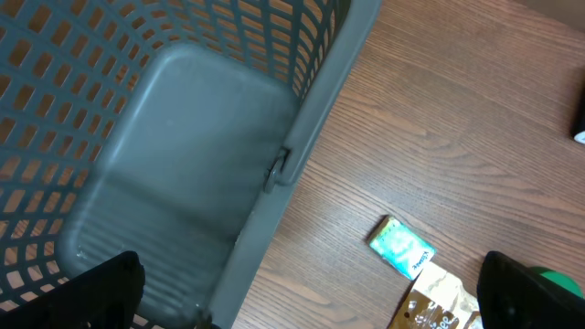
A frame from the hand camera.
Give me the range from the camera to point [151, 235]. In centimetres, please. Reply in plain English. The distance between the lens and point [151, 235] is 41.0 cm.
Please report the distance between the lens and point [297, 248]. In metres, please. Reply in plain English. Along the camera's viewing axis, point [297, 248] is 0.425 m out.
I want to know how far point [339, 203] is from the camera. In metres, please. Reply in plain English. From where the picture was taken, point [339, 203] is about 0.430 m away.
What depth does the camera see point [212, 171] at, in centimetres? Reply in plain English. The depth of point [212, 171] is 41.9 cm.
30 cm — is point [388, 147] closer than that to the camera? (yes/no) No.
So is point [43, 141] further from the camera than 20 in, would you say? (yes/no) No.
